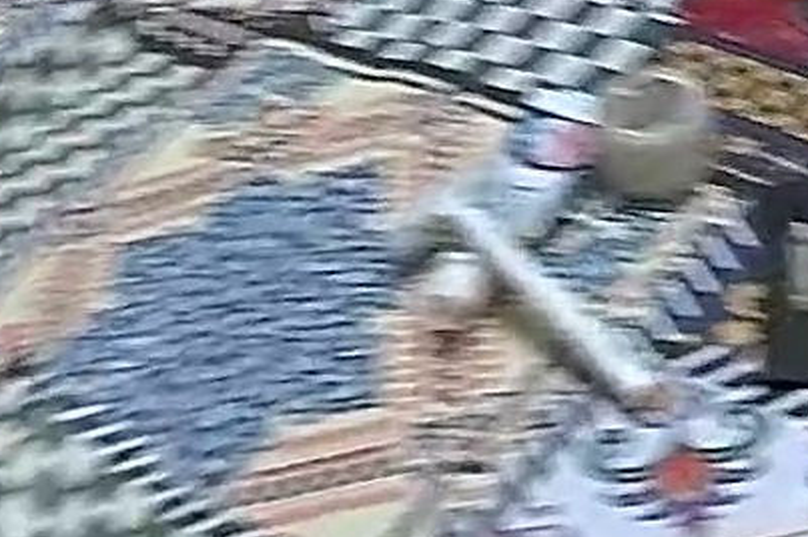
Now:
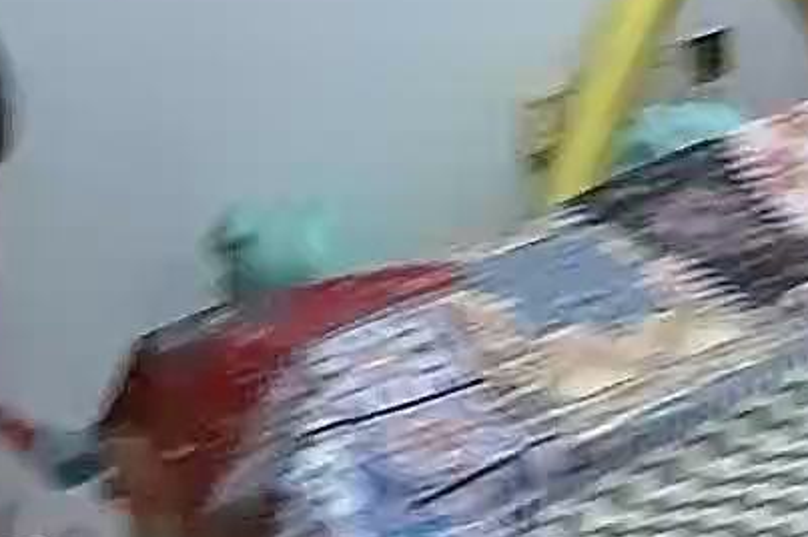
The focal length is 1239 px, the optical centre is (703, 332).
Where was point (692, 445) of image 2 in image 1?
out of view
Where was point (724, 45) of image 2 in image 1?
out of view
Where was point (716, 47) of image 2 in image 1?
out of view
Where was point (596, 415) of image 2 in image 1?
out of view
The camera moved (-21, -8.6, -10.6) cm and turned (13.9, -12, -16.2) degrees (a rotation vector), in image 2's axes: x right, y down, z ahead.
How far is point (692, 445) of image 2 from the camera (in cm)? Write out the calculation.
Same point in image 1: out of view, so can't triangulate
Estimated depth ~ 63.2 cm
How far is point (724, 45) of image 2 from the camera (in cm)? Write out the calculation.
Same point in image 1: out of view, so can't triangulate
Estimated depth ~ 163.4 cm
